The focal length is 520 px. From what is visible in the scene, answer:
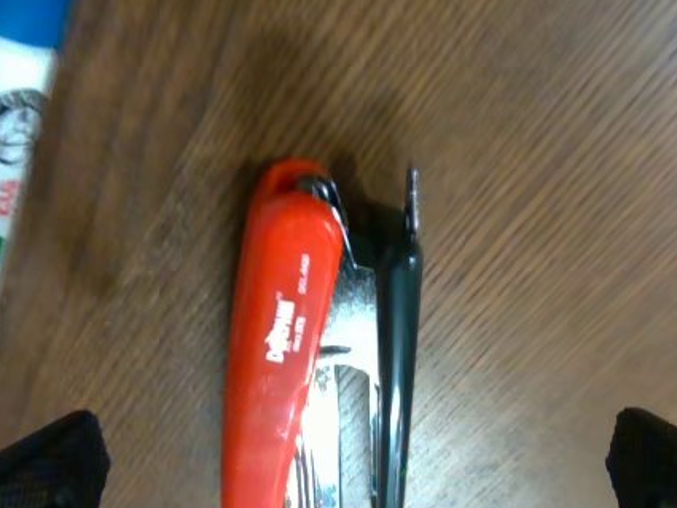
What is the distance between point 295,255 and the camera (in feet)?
0.273

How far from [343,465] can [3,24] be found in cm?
11.7

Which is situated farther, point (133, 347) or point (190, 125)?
point (133, 347)

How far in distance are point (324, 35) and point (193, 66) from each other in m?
0.024

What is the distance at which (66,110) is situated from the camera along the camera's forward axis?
0.095m

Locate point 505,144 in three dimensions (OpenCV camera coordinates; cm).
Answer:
(3.3, -2.1, 9.9)

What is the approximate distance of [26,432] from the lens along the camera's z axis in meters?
0.129

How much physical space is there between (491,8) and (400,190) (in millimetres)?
36

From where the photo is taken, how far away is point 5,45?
0.254 feet

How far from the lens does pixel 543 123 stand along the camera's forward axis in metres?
0.097

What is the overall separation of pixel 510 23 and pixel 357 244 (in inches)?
1.88

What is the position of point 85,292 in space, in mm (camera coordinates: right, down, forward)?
(-53, 8, 111)

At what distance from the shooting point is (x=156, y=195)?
10.2 cm

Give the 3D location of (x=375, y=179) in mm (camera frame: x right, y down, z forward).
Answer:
(7, -15, 102)

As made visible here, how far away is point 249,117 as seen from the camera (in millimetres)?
96

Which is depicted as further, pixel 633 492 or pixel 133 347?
pixel 133 347

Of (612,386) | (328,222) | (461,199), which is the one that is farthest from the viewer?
(612,386)

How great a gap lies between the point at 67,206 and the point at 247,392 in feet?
0.165

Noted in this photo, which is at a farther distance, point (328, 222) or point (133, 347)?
point (133, 347)

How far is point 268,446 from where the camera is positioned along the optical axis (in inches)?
4.04

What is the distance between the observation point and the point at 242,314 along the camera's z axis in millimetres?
90

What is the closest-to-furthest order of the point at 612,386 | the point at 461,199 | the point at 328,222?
the point at 328,222 < the point at 461,199 < the point at 612,386

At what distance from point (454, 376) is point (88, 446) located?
79 mm
